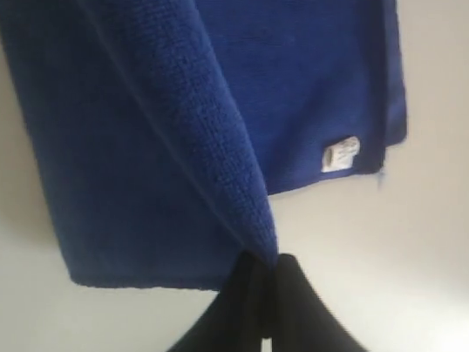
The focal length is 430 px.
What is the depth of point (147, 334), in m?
0.221
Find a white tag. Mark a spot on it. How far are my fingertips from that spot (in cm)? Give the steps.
Where the fingertips would meet: at (264, 286), depth ~ 12.0 cm
White tag: at (339, 152), depth ~ 27.8 cm
Forward = object depth - fingertip depth = 27.8 - 12.0 = 15.8 cm
Right of the fingertips ~ 4.8 cm
Down from the fingertips ~ -4.4 cm
Total distance = sqrt(forward**2 + right**2 + down**2) = sqrt(15.8**2 + 4.8**2 + (-4.4)**2) = 17.1 cm
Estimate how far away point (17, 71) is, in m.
0.172
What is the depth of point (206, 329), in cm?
7.8
